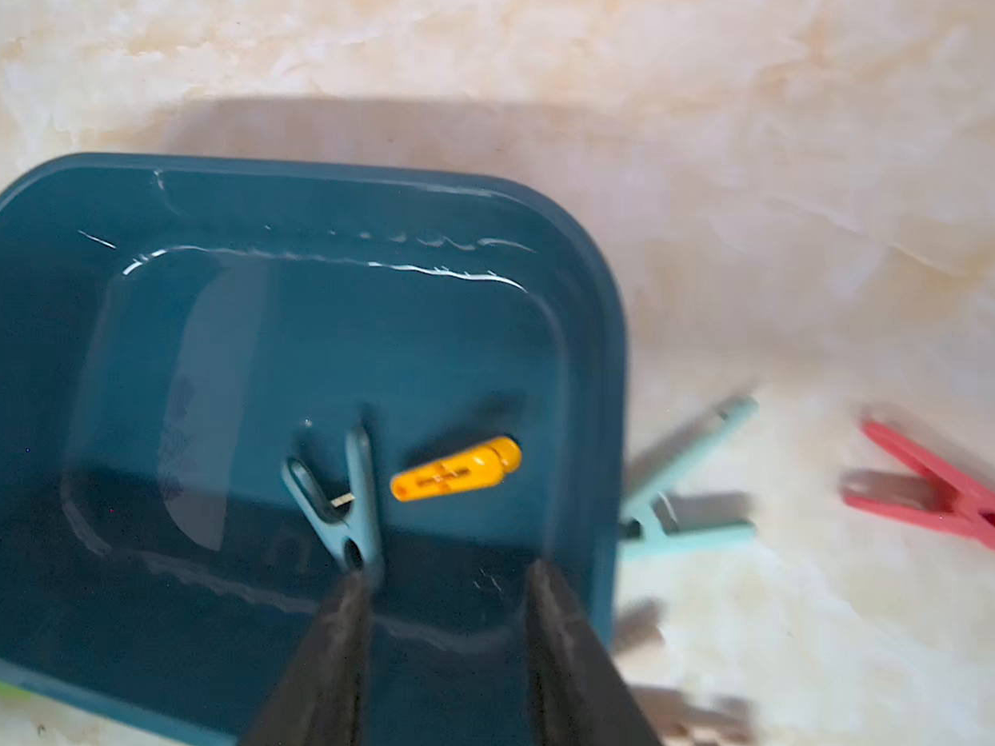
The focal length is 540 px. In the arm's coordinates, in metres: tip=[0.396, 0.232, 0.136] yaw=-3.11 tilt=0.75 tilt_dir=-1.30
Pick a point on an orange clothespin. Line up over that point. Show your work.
Orange clothespin: pixel (455, 469)
Where the gripper would land: (516, 525)
Error right in the picture: about -0.020 m
Error up in the picture: about 0.019 m
Picture right, in the arm's axes = (cos(yaw), sin(yaw)) = (cos(-3.11), sin(-3.11)) = (-1.000, -0.032)
Picture up, in the arm's axes = (-sin(yaw), cos(yaw)) = (0.032, -1.000)
Move = error right * picture right + error up * picture up = -0.020 * (-1.000, -0.032) + 0.019 * (0.032, -1.000) = (0.021, -0.018) m
Target = tip + move = (0.396, 0.232) + (0.021, -0.018) = (0.417, 0.214) m
Length of the move = sqrt(0.021^2 + (-0.018)^2) = 0.028 m
Lined up to begin with (within 0.02 m)? 0.028 >= 0.02, so no
